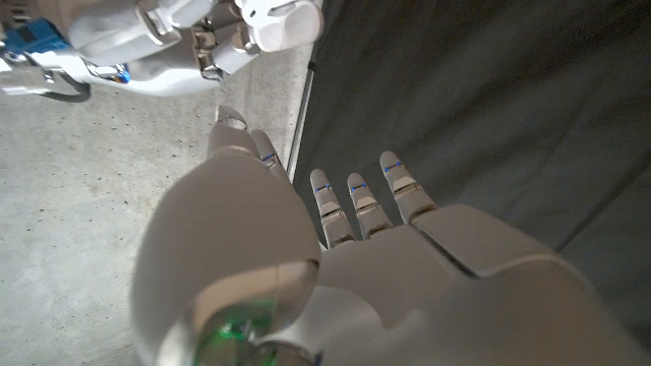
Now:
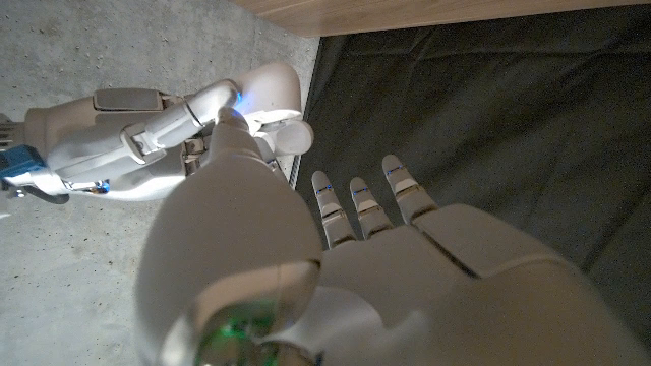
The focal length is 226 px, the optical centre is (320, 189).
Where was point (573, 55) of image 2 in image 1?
out of view
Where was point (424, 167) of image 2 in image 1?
[438, 114]
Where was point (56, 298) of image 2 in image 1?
[81, 231]
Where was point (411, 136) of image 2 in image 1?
[426, 79]
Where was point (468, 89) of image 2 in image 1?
[497, 22]
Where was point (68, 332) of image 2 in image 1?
[97, 262]
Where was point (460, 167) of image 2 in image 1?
[475, 113]
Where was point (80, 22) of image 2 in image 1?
out of view
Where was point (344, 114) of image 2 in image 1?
[355, 53]
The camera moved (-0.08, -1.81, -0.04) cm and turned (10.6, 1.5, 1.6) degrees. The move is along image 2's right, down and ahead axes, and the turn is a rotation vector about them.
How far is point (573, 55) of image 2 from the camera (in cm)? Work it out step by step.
Match in image 1: out of view, so can't triangulate
Estimated depth: about 34.7 cm
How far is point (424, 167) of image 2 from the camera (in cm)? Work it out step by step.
Match in image 1: (438, 114)
Lens distortion: small, but non-square pixels can throw off triangulation
Estimated depth: about 52.5 cm
